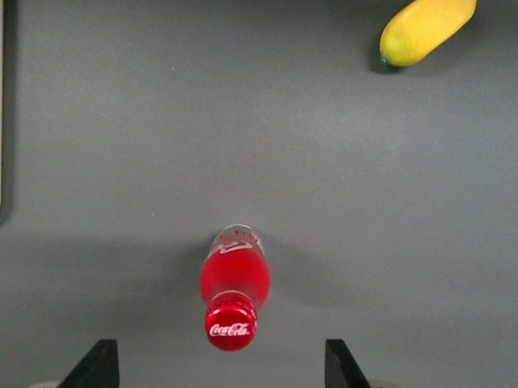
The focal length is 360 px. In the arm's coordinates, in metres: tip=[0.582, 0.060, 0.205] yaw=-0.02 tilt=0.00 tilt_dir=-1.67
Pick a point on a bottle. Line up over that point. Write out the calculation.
Bottle: at (234, 280)
Going straight down, the gripper lands at: (220, 324)
Gap right in the picture ≈ 0.006 m
Gap up in the picture ≈ 0.012 m
Picture right, in the arm's axes = (cos(yaw), sin(yaw)) = (cos(-0.02), sin(-0.02)) = (1.000, -0.020)
Picture up, in the arm's axes = (-sin(yaw), cos(yaw)) = (0.020, 1.000)
Move = gap right × picture right + gap up × picture up = 0.006 × (1.000, -0.020) + 0.012 × (0.020, 1.000) = (0.006, 0.012) m
New position = tip + move = (0.582, 0.060) + (0.006, 0.012) = (0.588, 0.072) m
Distance to move = √(0.006² + 0.012²) = 0.013 m
Lined up before moving (within 0.02 m)? 0.013 < 0.02, so yes
